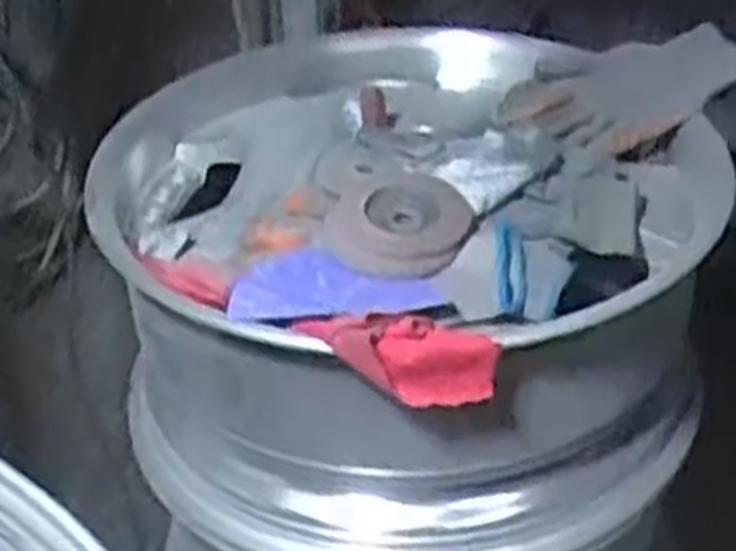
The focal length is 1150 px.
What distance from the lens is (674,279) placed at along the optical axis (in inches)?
30.49

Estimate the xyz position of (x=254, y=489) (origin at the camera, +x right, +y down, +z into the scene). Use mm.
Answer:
(-84, 160, 866)

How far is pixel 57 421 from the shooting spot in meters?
1.140

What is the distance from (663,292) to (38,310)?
605 millimetres

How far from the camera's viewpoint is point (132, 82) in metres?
1.123

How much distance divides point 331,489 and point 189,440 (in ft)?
0.390

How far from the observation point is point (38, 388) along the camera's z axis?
3.676 feet

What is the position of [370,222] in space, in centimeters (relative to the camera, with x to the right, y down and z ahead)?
(0.2, -3.7, 81.6)

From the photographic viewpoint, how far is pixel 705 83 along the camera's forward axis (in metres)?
0.950

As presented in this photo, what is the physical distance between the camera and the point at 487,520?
836 millimetres

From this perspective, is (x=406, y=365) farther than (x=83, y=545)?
Yes

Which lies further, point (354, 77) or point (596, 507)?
point (354, 77)

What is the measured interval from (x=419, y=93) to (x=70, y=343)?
40.8 centimetres

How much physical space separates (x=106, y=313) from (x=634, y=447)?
1.722 ft

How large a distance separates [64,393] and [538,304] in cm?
55.4

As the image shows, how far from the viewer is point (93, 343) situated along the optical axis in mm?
1124

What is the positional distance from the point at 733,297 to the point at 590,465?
30.38 inches

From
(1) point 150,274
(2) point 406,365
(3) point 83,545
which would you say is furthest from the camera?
(1) point 150,274

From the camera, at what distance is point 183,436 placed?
0.877 m

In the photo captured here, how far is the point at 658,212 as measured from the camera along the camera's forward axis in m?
0.892

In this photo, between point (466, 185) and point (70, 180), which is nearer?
point (466, 185)

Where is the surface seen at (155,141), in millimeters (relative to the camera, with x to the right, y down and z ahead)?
(-178, -113, 977)

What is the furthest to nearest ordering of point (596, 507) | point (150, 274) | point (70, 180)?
point (70, 180), point (596, 507), point (150, 274)
